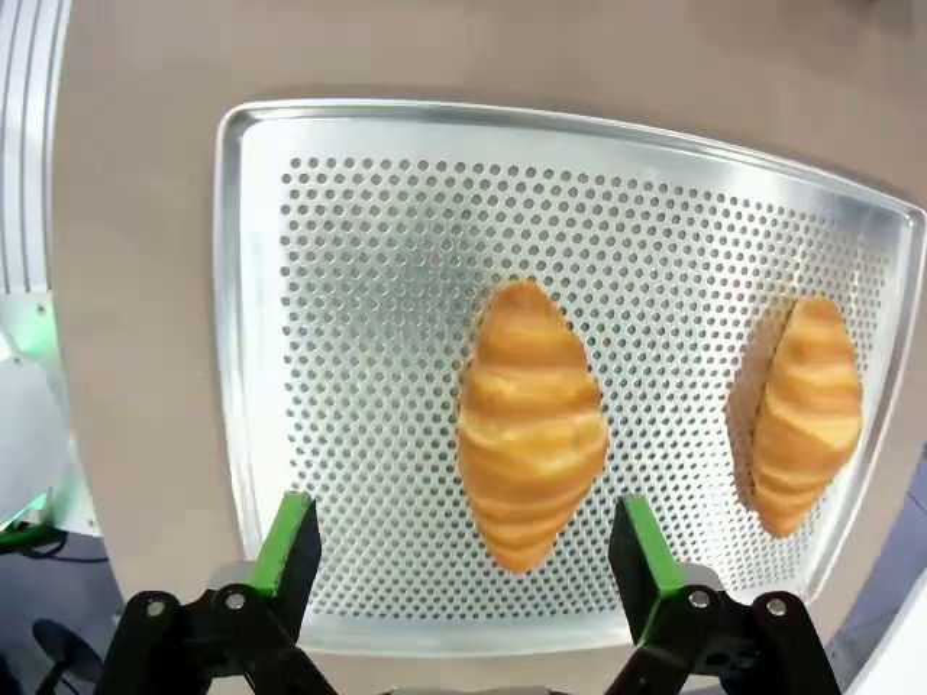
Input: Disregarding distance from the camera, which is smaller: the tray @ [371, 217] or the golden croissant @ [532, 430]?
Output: golden croissant
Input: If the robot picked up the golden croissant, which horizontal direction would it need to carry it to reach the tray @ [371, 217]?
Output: left
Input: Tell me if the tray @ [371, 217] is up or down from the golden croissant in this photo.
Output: up
